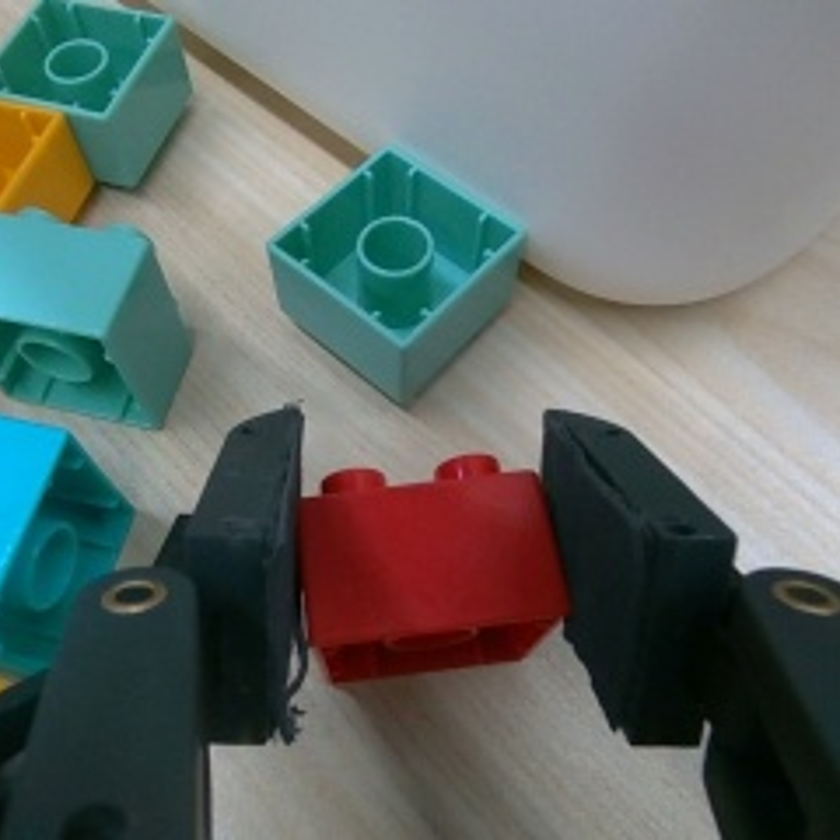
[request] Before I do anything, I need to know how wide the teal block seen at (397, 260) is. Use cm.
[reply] Roughly 3.6 cm.
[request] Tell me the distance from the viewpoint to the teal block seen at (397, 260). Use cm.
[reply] About 13.6 cm.
